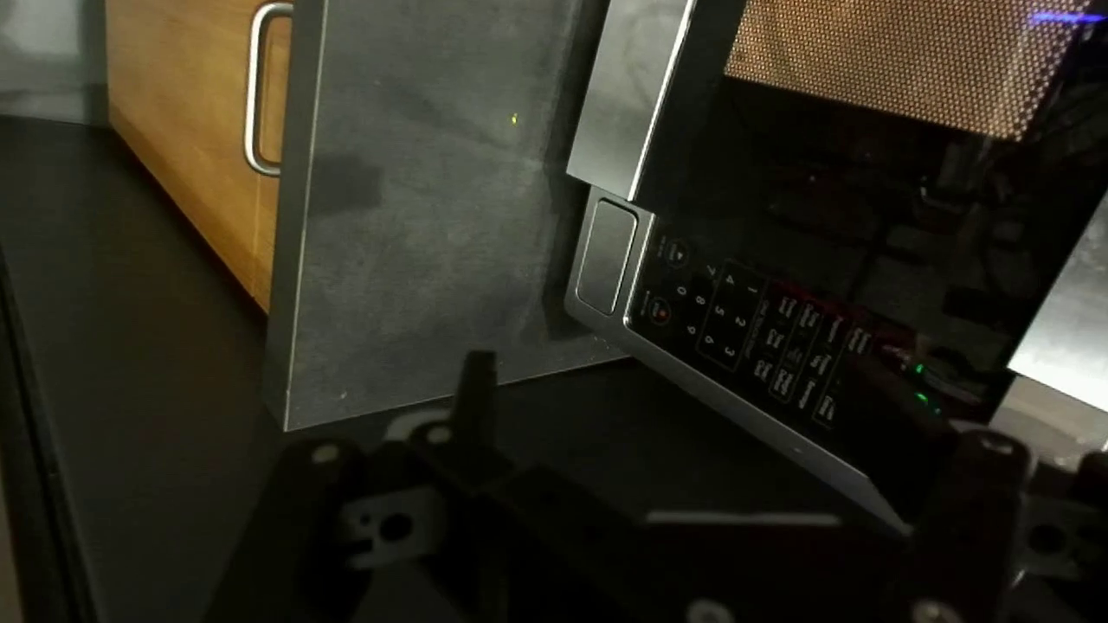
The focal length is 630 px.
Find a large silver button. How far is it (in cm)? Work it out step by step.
Pixel: (608, 258)
Opposite edges: (592, 307), (618, 207)
Size in the image = √((618 - 592)² + (307 - 207)²) = 103 px
Physical size ≈ 6.6 cm
Distance from the camera = focal length · physical size / size in the image = 630 · 6.6 / 103 = 40.4 cm
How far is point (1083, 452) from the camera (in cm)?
23.6
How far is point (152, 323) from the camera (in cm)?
50.8
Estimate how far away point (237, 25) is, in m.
0.48
